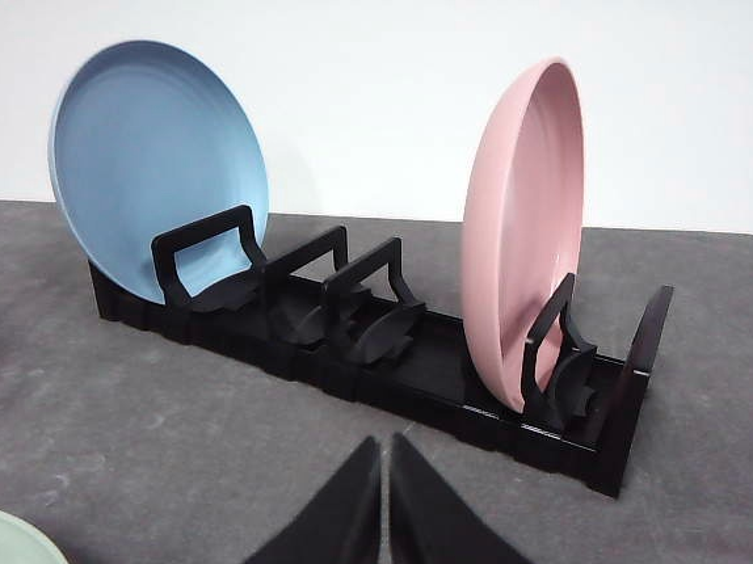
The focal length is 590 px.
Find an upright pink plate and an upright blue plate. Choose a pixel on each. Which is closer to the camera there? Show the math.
Upright pink plate: pixel (522, 228), depth ≈ 38.6 cm
Upright blue plate: pixel (155, 169), depth ≈ 47.6 cm
Comparison: 38.6 < 47.6
Closer: upright pink plate
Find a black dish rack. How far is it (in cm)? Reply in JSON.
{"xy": [385, 356], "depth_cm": 41.8}
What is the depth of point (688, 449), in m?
0.357
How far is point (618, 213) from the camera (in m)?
0.716
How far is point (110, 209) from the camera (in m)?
0.437
